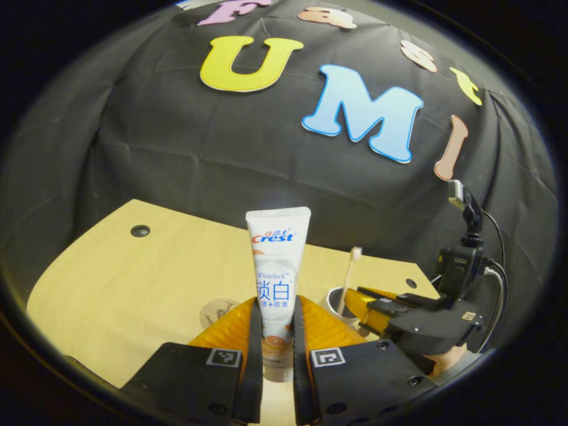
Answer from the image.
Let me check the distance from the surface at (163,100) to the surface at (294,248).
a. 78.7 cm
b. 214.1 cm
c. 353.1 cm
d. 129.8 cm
a
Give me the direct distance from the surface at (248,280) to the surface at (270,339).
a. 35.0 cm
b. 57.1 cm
a
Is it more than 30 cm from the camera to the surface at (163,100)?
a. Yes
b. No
a
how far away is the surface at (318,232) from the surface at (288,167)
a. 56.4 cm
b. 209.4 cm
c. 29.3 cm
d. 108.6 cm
c
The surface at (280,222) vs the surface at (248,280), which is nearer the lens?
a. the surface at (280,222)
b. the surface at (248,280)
a
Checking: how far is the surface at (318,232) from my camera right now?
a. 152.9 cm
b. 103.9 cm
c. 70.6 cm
c
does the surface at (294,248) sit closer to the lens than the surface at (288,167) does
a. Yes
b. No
a
